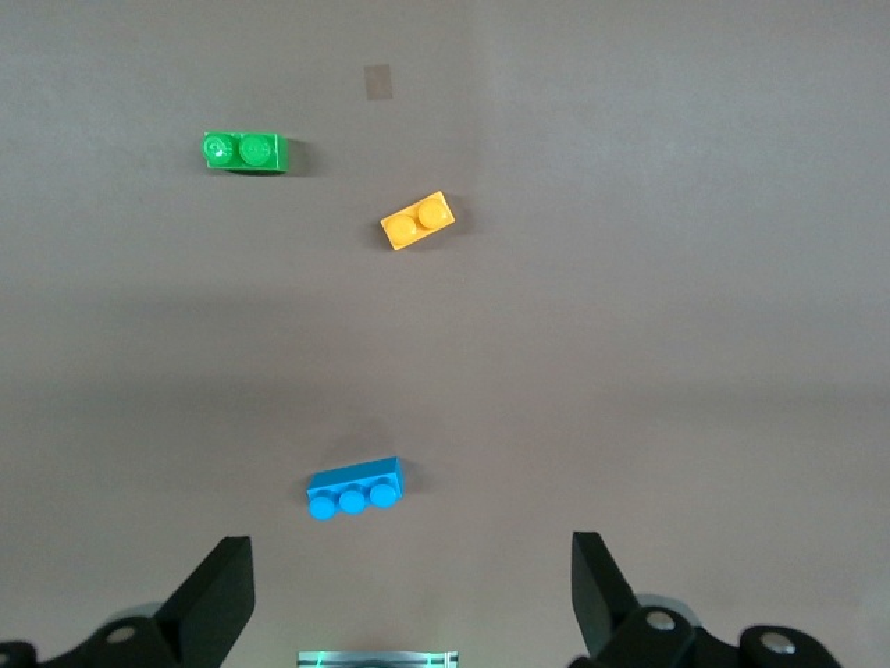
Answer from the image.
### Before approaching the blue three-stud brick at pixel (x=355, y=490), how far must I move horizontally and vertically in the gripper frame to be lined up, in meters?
0.085 m left; 0.123 m down.

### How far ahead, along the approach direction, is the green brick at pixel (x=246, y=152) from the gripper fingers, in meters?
Approx. 0.313 m.

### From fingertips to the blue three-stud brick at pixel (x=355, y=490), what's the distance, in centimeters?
Approx. 40.0 cm.

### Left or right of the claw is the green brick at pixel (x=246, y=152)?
Left.

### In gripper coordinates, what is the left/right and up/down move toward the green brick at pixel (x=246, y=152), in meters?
0.164 m left; 0.196 m up.

